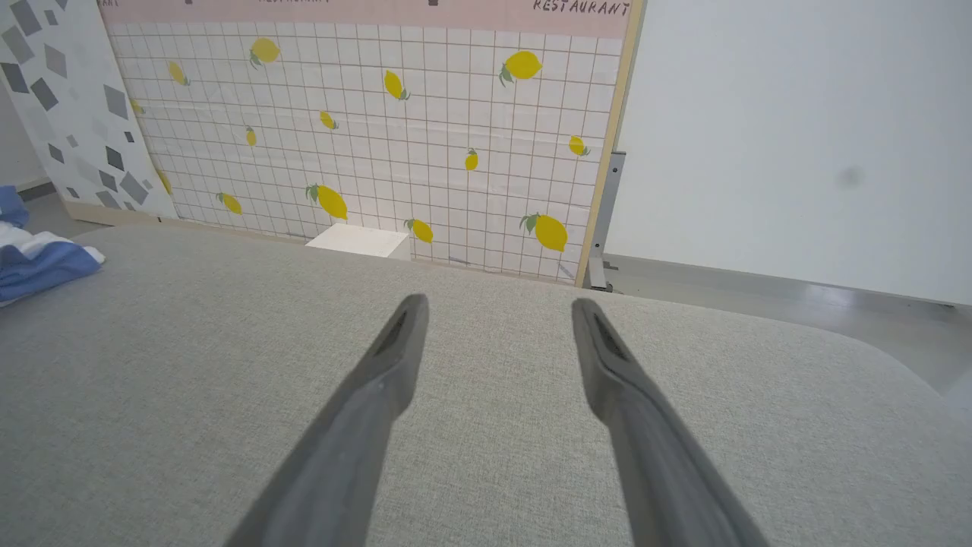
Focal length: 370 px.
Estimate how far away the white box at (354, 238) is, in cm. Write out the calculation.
True size ≈ 24.3 cm
Edges: (320, 234), (409, 247)
Apparent size = √((409 - 320)² + (247 - 234)²) = 90 px
Distance = focal length × true size / apparent size = 370 × 24.3 / 90 = 99.9 cm
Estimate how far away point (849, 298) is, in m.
1.012
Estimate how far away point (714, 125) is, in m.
0.881
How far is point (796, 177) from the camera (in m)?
0.894
